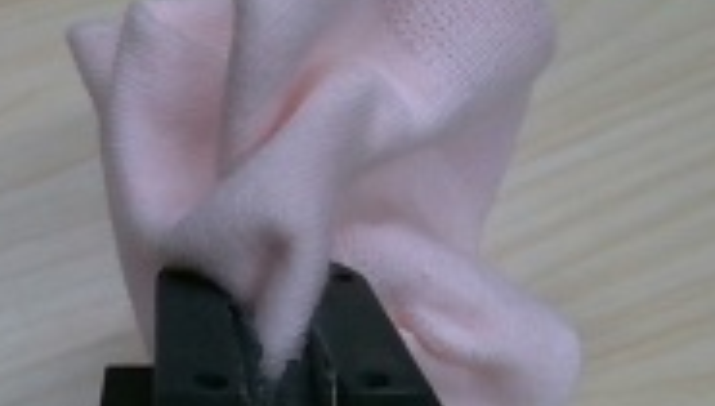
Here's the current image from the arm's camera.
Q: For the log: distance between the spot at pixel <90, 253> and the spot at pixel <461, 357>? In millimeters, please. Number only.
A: 93
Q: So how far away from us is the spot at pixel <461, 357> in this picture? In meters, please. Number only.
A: 0.111
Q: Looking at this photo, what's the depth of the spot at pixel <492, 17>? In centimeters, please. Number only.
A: 11.4
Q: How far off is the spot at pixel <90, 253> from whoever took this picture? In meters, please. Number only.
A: 0.172
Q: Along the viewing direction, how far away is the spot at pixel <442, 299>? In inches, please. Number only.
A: 4.4
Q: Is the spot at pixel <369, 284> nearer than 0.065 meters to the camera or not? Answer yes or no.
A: No
